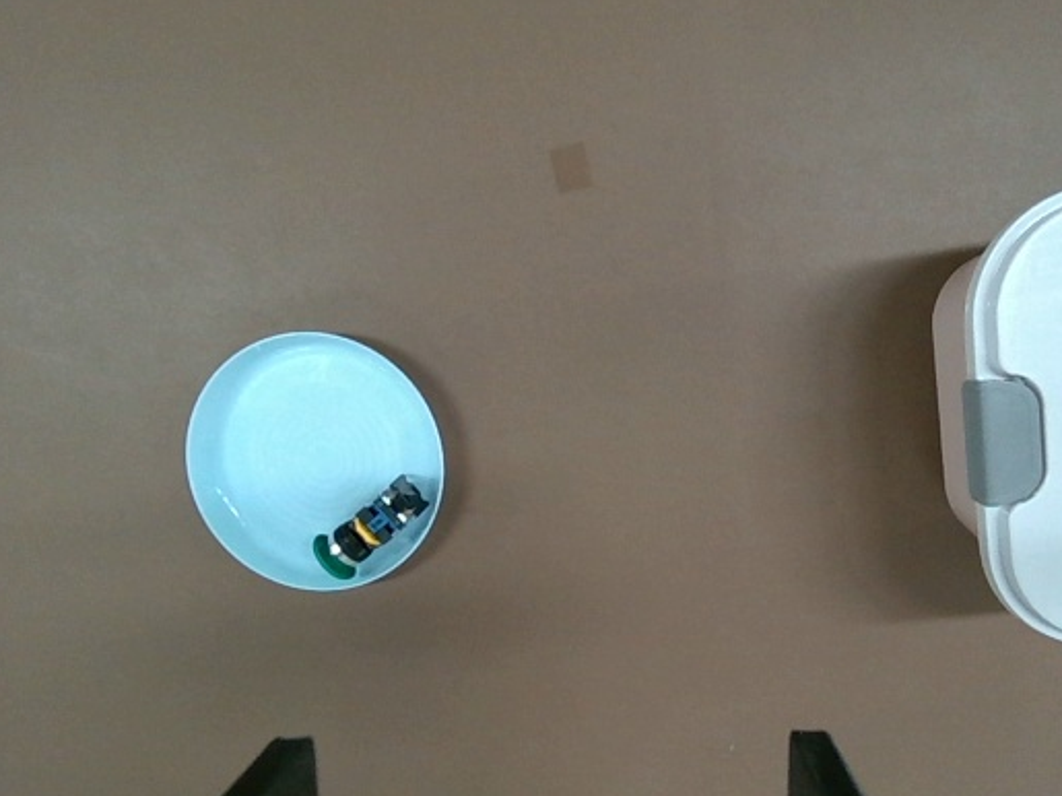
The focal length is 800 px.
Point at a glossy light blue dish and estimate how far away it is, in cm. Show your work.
Position in the image: (306, 425)
Endpoints: (220, 367), (410, 556)
Size in the image = √((410 - 220)² + (556 - 367)²) = 268 px
Real size ≈ 18.8 cm
Depth = focal length · real size / size in the image = 800 · 18.8 / 268 = 56.1 cm
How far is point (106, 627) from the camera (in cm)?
60.4
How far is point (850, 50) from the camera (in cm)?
51.6
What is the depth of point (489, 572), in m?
0.582
